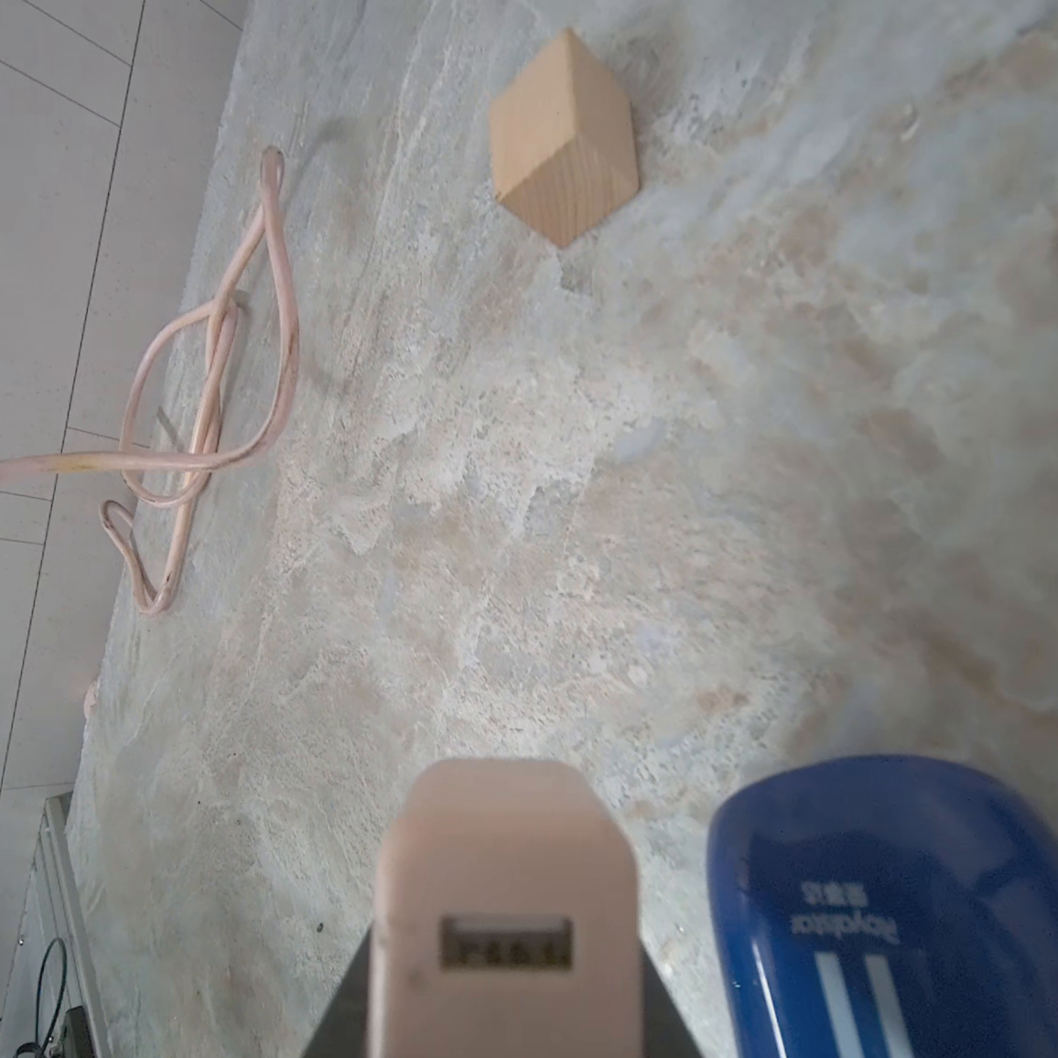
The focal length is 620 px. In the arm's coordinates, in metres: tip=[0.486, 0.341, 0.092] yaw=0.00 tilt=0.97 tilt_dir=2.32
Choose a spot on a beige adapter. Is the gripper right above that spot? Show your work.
Beige adapter: pixel (506, 976)
Going straight down, the gripper lands at: (704, 858)
Error right in the image ~ 0.023 m (as if seen from straight overhead; perspective puts the point's pixel left of the landing spot)
Error up in the image ~ 0.007 m (as if seen from straight overhead; perspective puts the point's pixel below the landing spot)
Image right, in the arm's axes = (cos(yaw), sin(yaw)) = (cos(0.00), sin(0.00)) = (1.000, 0.000)
Image up, in the arm's axes = (-sin(yaw), cos(yaw)) = (0.000, 1.000)
Move = error right * image right + error up * image up = 0.023 * (1.000, 0.000) + 0.007 * (0.000, 1.000) = (0.023, 0.007) m
New position = tip + move = (0.486, 0.341) + (0.023, 0.007) = (0.509, 0.348) m
Distance to move = sqrt(0.023**2 + 0.007**2) = 0.024 m
Lined up (within 0.02 m)? 0.024 >= 0.02, so no
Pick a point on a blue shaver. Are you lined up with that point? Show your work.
Blue shaver: pixel (915, 953)
Going straight down, the gripper lands at: (704, 858)
Error right in the image ~ 0.048 m
Error up in the image ~ 0.001 m
Image right, in the arm's axes = (cos(yaw), sin(yaw)) = (cos(0.00), sin(0.00)) = (1.000, 0.000)
Image up, in the arm's axes = (-sin(yaw), cos(yaw)) = (0.000, 1.000)
Move = error right * image right + error up * image up = 0.048 * (1.000, 0.000) + 0.001 * (0.000, 1.000) = (0.048, 0.001) m
New position = tip + move = (0.486, 0.341) + (0.048, 0.001) = (0.534, 0.342) m
Distance to move = sqrt(0.048**2 + 0.001**2) = 0.048 m
Lined up (within 0.02 m)? 0.048 >= 0.02, so no
